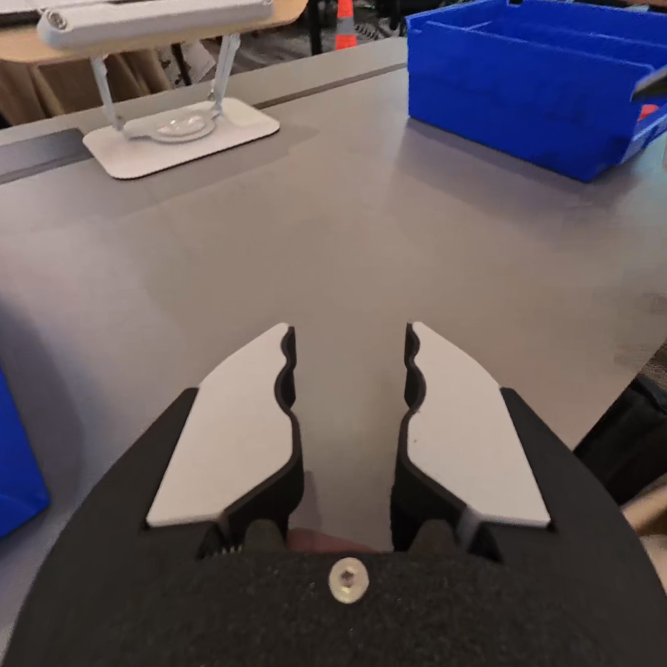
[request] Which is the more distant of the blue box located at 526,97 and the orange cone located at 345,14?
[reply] the orange cone
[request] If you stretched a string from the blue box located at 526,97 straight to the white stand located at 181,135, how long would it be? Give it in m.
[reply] 0.412 metres
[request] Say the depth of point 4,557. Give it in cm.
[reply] 16.6 centimetres
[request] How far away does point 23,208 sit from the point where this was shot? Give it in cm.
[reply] 37.9 centimetres
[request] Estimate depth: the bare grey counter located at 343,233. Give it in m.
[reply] 0.318 metres
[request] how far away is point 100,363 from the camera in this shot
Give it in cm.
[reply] 24.0 centimetres
